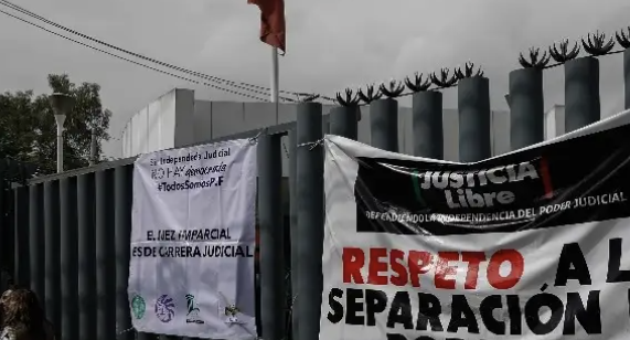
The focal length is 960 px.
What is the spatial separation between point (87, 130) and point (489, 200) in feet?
149

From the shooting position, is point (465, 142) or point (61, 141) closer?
point (465, 142)

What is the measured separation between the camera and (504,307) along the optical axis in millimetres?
5477

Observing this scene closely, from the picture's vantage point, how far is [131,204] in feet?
28.5

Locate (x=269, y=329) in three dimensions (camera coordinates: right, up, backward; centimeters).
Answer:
(-34, -120, -717)

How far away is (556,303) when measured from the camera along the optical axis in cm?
525

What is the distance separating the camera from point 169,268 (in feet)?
26.6

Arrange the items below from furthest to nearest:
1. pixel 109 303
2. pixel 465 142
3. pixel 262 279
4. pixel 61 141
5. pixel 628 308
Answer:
pixel 61 141, pixel 109 303, pixel 262 279, pixel 465 142, pixel 628 308

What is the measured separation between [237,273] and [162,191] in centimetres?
123

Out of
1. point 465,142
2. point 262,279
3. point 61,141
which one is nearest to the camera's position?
point 465,142

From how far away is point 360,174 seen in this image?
646cm

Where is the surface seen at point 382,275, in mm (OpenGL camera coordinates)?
(436, -684, -6206)

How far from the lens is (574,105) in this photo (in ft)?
17.8

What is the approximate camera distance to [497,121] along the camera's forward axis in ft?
53.5

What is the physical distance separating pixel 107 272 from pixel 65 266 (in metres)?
0.68

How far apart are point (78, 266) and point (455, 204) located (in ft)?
15.6

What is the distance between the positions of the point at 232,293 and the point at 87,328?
7.54 ft

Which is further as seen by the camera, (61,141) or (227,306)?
(61,141)

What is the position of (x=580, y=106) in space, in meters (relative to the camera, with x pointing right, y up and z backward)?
(1.47, 0.35, -5.40)

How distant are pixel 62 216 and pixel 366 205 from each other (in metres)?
4.21

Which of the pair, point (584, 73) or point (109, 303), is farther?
point (109, 303)

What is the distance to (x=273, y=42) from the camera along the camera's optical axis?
8.76m

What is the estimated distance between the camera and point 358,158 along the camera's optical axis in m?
6.49
